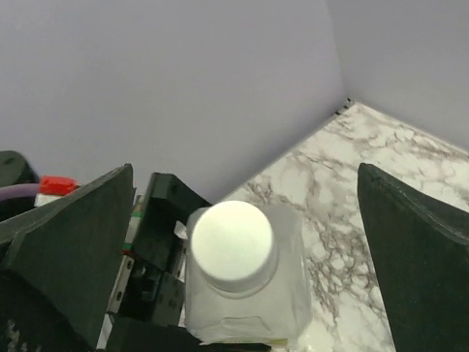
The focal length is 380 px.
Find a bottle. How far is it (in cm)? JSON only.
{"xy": [246, 278], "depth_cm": 17.2}
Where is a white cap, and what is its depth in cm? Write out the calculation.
Position in the image: (233, 240)
Edge pixels: (223, 202), (243, 291)
Apparent size = sqrt((243 - 223)^2 + (291 - 202)^2) = 91 px
True size ≈ 4.3 cm
Distance from the camera = focal length * true size / apparent size = 380 * 4.3 / 91 = 18.0 cm
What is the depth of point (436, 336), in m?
0.081
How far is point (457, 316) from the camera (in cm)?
7.2
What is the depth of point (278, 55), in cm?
84.5
